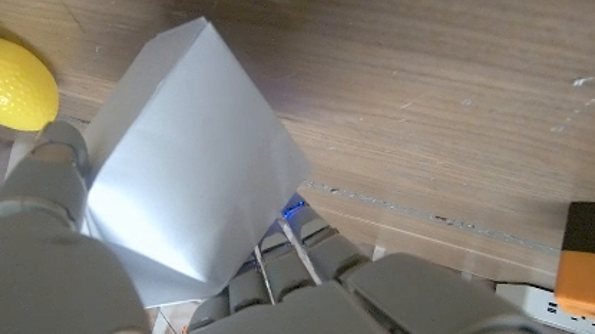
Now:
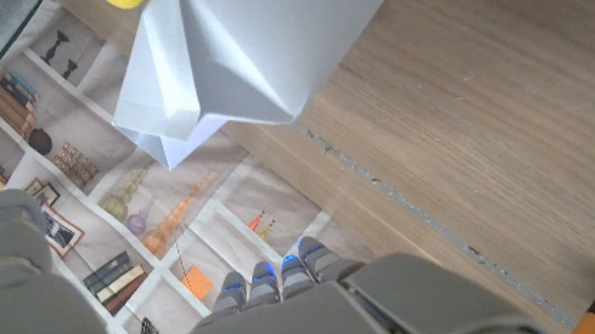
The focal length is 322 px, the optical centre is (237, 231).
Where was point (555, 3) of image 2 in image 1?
[473, 44]
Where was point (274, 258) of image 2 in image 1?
hidden
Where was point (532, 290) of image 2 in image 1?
[499, 232]
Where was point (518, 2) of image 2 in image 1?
[439, 47]
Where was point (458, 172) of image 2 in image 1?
[412, 169]
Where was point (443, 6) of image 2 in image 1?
[371, 61]
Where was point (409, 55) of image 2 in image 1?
[346, 98]
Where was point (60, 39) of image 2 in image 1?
out of view
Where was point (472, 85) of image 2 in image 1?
[411, 109]
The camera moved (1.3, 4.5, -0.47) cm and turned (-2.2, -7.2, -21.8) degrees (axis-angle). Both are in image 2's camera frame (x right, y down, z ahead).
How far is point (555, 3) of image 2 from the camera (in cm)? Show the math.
Same point in image 1: (473, 44)
Lens distortion: small, but non-square pixels can throw off triangulation
Depth ≈ 11.5 cm
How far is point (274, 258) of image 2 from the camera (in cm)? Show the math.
Same point in image 1: hidden, so can't triangulate
Depth ≈ 59.6 cm
